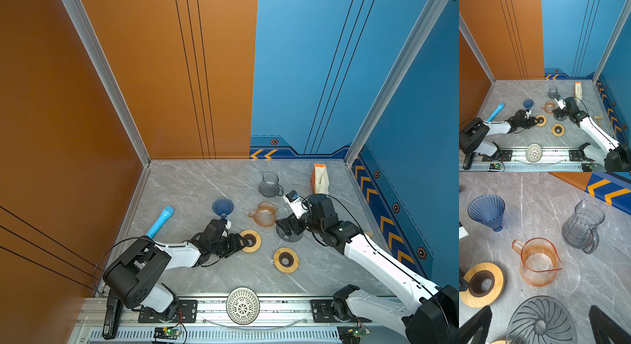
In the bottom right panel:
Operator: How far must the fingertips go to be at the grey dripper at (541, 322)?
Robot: Roughly 15.5 centimetres.
